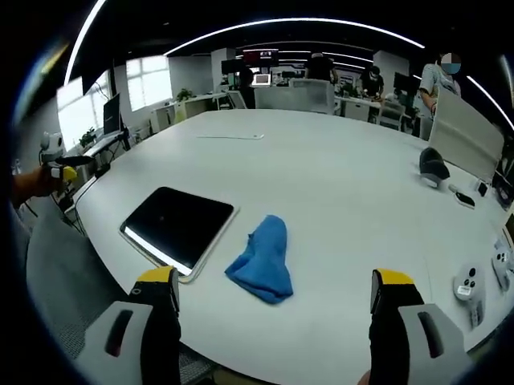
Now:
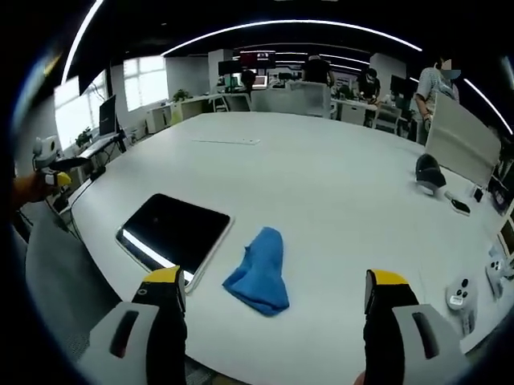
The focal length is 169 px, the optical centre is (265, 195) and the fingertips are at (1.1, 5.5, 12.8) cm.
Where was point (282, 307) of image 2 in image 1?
[285, 294]
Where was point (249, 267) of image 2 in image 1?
[252, 254]
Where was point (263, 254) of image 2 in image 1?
[266, 241]
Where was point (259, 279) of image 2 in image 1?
[262, 266]
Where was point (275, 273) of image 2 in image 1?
[279, 260]
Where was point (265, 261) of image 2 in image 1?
[269, 248]
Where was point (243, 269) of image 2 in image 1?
[246, 256]
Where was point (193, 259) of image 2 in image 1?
[196, 249]
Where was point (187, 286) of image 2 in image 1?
[188, 276]
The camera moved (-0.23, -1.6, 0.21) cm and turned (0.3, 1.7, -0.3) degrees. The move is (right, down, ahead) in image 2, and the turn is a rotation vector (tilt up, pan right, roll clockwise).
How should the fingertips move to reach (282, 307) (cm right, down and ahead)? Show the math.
Same point in image 1: (285, 294)
Lens distortion: too large to triangulate
Depth by eye ~ 16.8 cm
Right of the camera ~ 2.0 cm
Down from the camera ~ 13.3 cm
From the fingertips = (right, down, depth) - fingertips = (2.0, 13.3, 16.8) - (1.1, 5.5, 12.8) = (0.9, 7.8, 4.0) cm
Between the fingers? no
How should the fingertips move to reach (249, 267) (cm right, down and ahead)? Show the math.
Same point in image 1: (252, 254)
Lens distortion: too large to triangulate
Depth by eye ~ 20.6 cm
Right of the camera ~ -2.1 cm
Down from the camera ~ 9.4 cm
From the fingertips = (right, down, depth) - fingertips = (-2.1, 9.4, 20.6) - (1.1, 5.5, 12.8) = (-3.2, 3.9, 7.8) cm
Between the fingers? no
